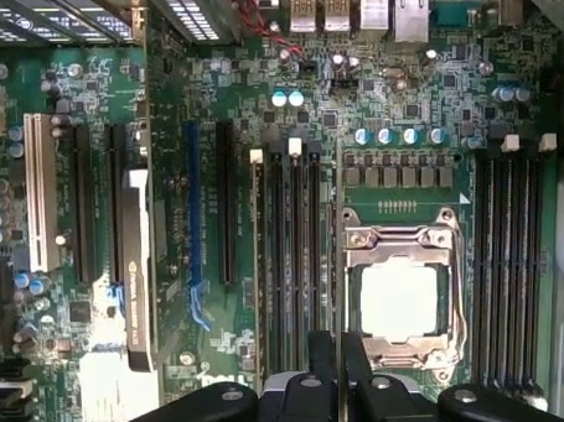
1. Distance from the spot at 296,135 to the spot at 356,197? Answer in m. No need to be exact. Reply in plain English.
In the real scene, the spot at 356,197 and the spot at 296,135 are separated by 0.05m, point to point.
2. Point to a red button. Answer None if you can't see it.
None
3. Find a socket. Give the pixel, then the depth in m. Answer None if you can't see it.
398,298, 0.27m
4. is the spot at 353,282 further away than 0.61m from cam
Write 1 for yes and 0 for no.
0
